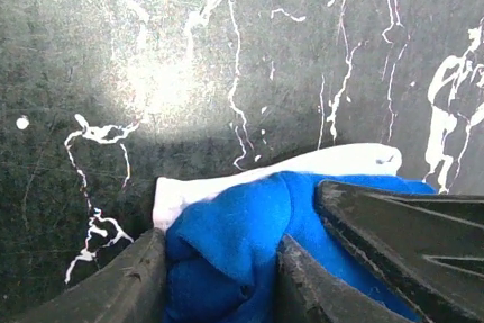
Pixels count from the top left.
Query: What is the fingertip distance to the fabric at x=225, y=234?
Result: Roughly 1.3 centimetres.
